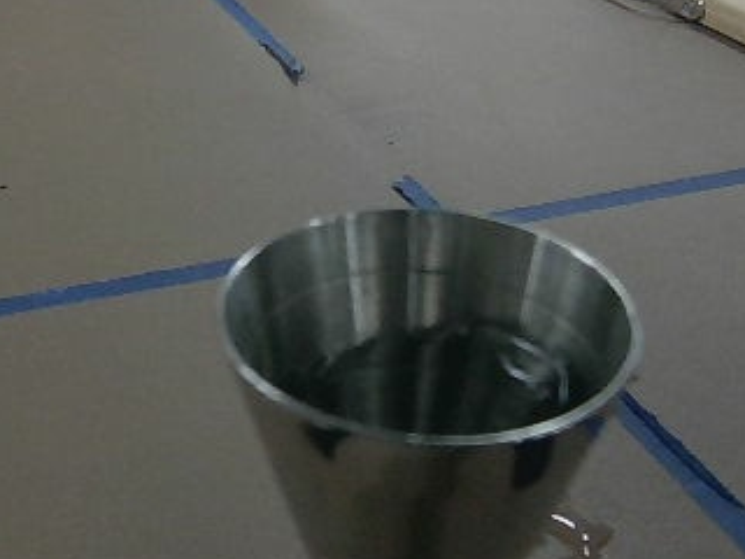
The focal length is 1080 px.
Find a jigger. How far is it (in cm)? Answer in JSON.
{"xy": [427, 355], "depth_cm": 14.9}
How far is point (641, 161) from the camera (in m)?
0.434
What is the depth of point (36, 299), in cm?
34.1
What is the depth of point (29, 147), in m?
0.439
